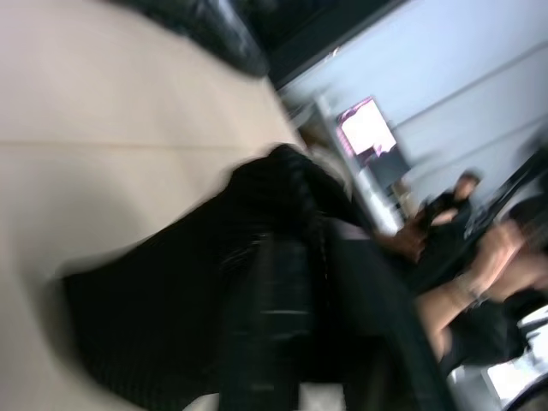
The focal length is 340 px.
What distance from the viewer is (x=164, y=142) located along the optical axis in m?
0.287

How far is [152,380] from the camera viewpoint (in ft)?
0.455

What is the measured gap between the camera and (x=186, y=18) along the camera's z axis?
1.317ft

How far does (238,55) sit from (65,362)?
49.0cm

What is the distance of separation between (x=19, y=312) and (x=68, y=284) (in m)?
0.024

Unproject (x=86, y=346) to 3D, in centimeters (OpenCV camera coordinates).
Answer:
(-8.3, 6.1, 14.6)

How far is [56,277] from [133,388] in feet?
0.203

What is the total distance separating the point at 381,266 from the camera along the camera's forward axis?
66 millimetres

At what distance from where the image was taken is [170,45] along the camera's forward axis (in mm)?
388

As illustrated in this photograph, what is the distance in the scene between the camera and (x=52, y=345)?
0.462 ft

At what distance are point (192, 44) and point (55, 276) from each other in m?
0.381

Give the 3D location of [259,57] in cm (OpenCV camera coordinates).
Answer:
(-3.1, -27.3, 61.7)

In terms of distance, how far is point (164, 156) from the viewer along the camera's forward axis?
0.278 m

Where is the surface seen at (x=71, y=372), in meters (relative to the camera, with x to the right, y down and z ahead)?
(-0.087, 0.071, 0.142)

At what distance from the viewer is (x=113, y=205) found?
0.679ft

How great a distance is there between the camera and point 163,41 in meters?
0.377

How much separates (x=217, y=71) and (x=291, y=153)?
0.423 metres
